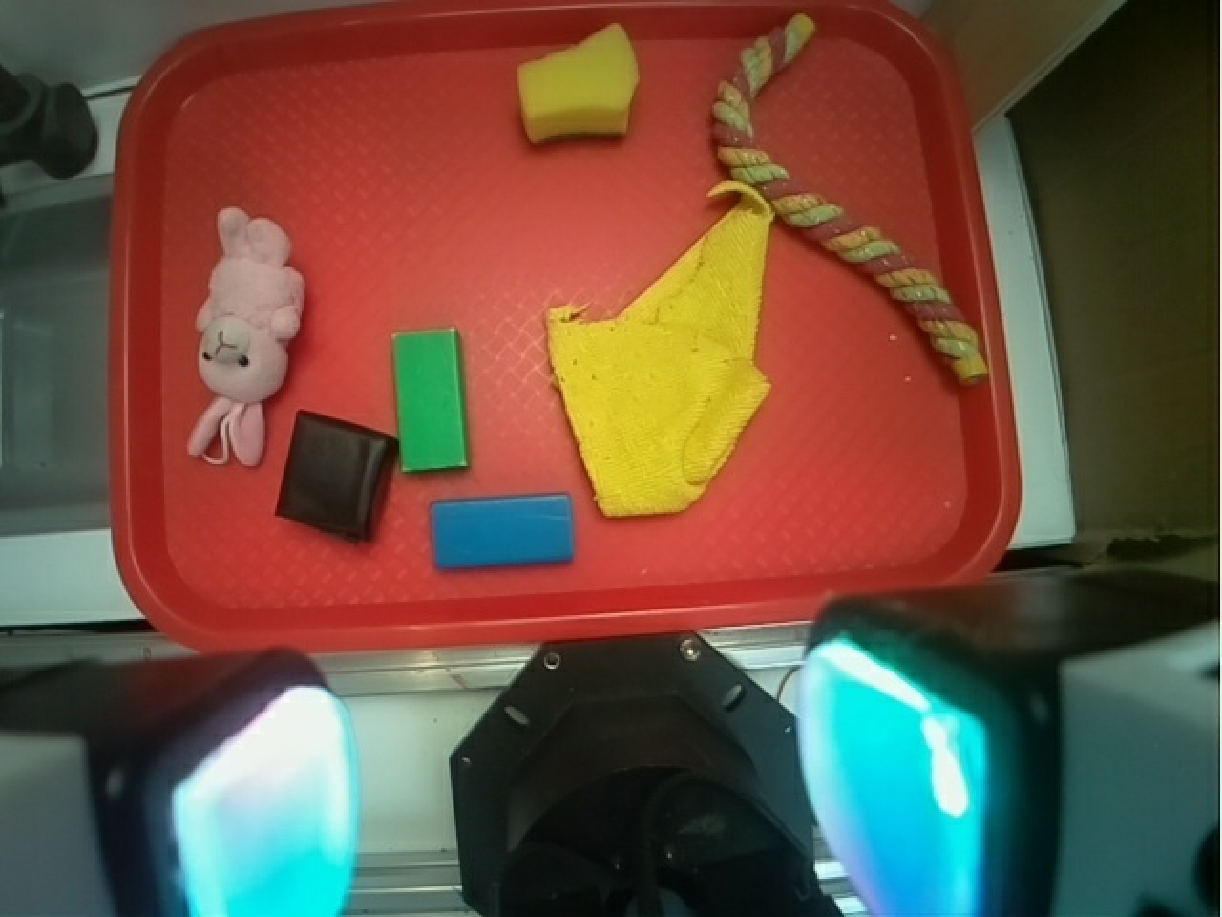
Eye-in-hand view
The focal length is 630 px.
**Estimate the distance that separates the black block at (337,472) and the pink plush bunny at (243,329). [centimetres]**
7.7 centimetres

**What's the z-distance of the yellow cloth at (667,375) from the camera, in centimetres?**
29.5 centimetres

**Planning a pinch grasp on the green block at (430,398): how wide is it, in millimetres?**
33 millimetres

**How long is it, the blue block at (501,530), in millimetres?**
64 millimetres

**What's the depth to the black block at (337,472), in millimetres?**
283 millimetres

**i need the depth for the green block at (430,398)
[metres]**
0.290 metres

